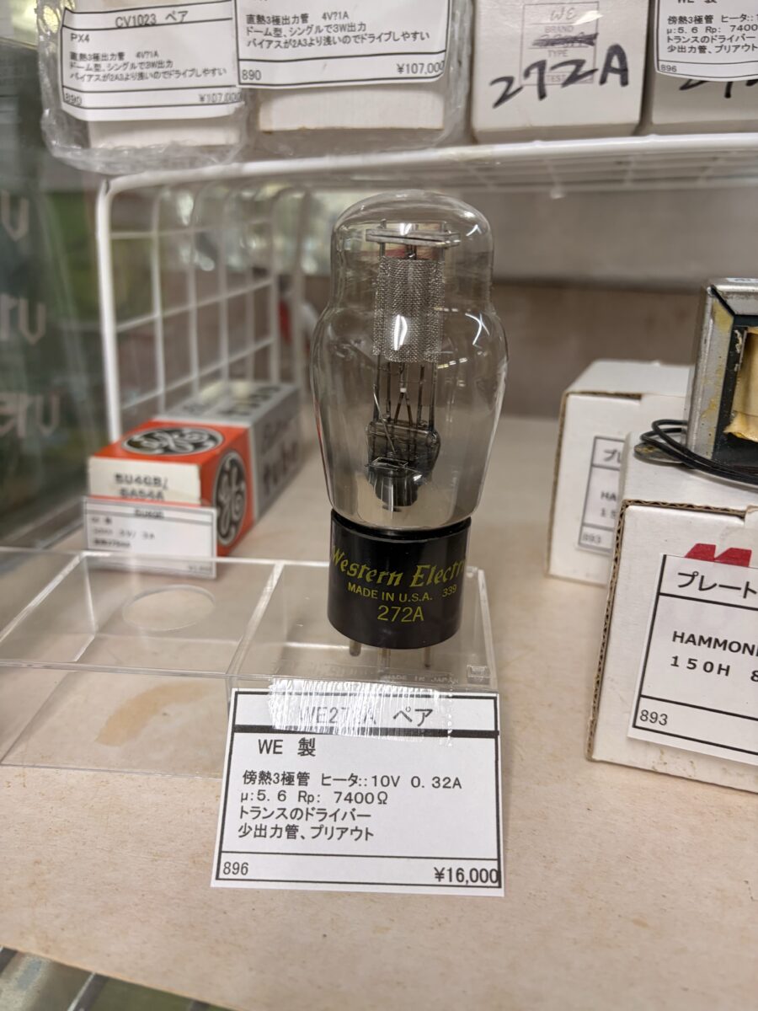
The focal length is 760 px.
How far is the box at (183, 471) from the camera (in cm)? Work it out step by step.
Edges: (86, 466), (301, 466)
Real size ≈ 9.3 cm
Size in pixels = 301 - 86 = 215 px
Distance from the camera = focal length * real size / size in pixels = 760 * 9.3 / 215 = 32.9 cm
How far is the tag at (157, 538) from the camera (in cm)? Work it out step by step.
Edges: (84, 532), (217, 544)
Real size ≈ 4.9 cm
Size in pixels = sqrt((217 - 84)^2 + (544 - 532)^2) = 134 px
Distance from the camera = focal length * real size / size in pixels = 760 * 4.9 / 134 = 27.8 cm
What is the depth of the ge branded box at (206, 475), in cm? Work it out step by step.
Edges: (86, 466), (300, 466)
Real size ≈ 9.3 cm
Size in pixels = 300 - 86 = 214 px
Distance from the camera = focal length * real size / size in pixels = 760 * 9.3 / 214 = 33.0 cm
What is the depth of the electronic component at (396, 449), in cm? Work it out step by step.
Edges: (407, 193), (407, 649)
Real size ≈ 10.9 cm
Size in pixels = 649 - 193 = 456 px
Distance from the camera = focal length * real size / size in pixels = 760 * 10.9 / 456 = 18.2 cm
